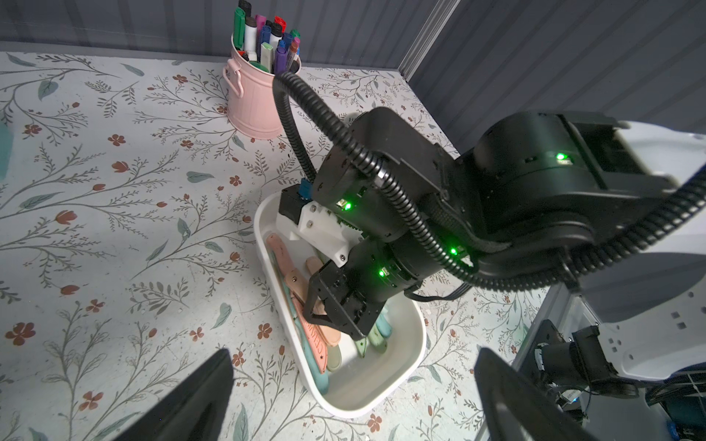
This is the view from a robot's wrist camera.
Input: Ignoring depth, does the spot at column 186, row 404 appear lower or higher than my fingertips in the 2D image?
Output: lower
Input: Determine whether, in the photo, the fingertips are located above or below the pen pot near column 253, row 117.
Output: below
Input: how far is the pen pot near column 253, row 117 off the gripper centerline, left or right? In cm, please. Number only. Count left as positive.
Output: 15.1
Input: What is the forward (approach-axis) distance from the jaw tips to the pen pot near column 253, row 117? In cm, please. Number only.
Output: 34.3
